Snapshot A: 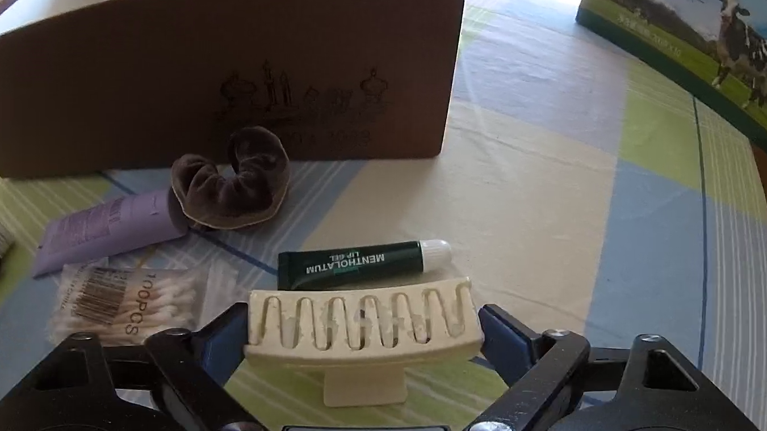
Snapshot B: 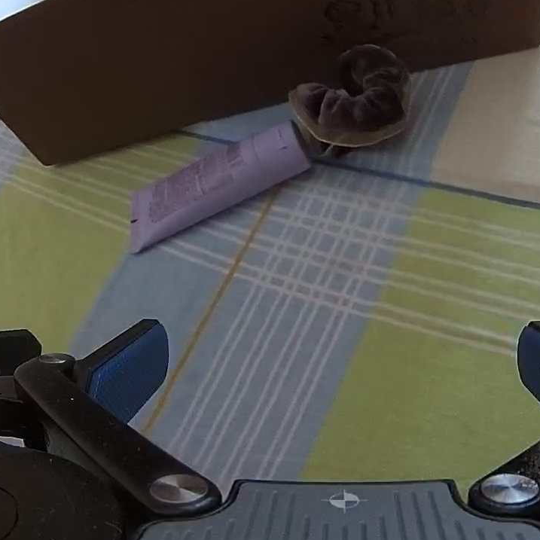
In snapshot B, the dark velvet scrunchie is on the right.
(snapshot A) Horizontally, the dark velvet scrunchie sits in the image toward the left.
